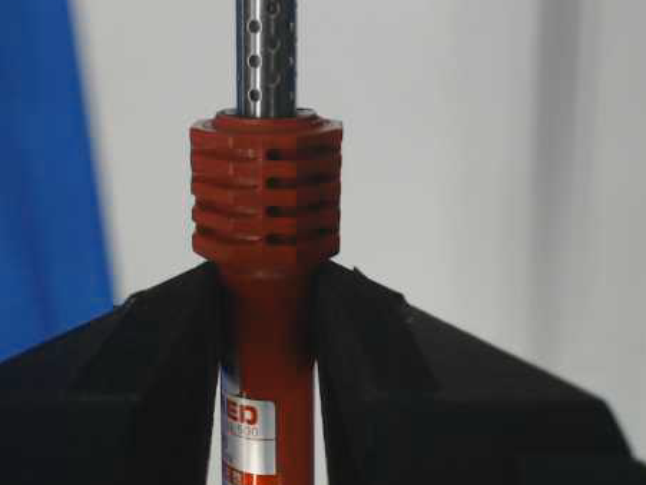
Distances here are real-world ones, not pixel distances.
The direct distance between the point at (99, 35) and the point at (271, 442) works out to 16.5 cm.
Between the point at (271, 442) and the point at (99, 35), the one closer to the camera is the point at (271, 442).
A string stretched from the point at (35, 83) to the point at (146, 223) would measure 5.7 cm.
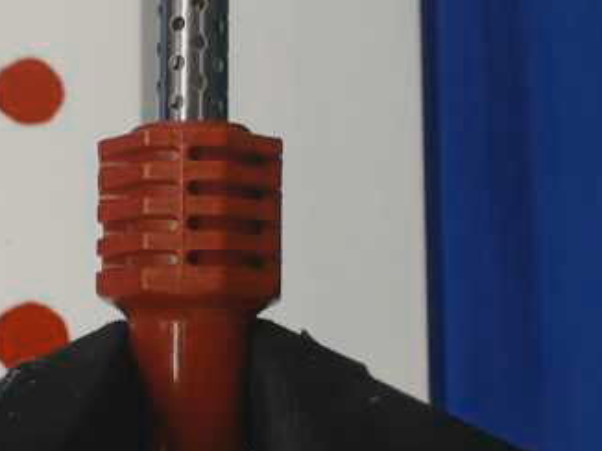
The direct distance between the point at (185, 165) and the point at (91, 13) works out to 16.5 cm.
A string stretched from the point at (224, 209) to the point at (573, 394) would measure 21.2 cm.
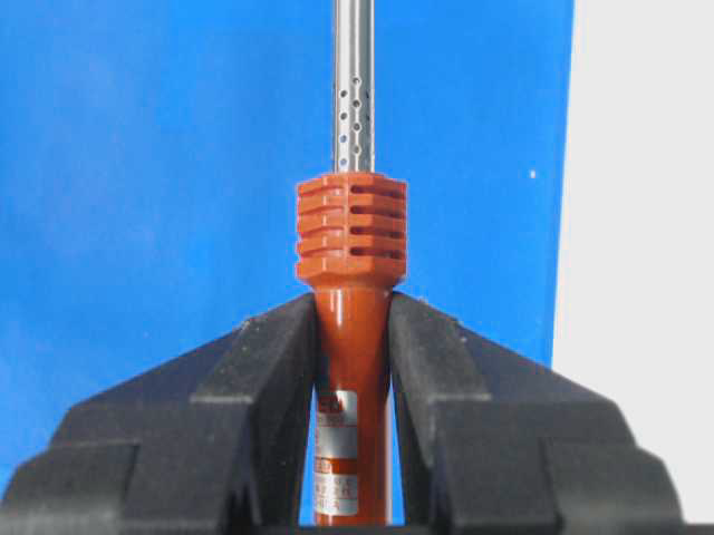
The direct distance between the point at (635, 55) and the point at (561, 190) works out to 6.3 cm.
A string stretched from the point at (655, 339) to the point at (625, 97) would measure 9.8 cm.
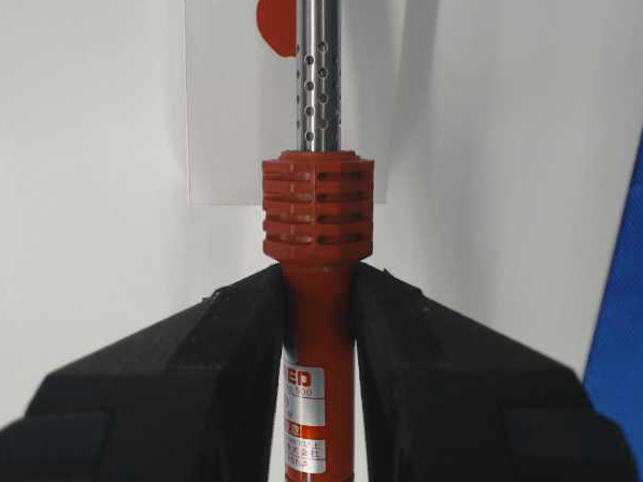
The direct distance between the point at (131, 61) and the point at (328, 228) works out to 8.3 cm.
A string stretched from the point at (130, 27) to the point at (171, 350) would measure 12.2 cm.
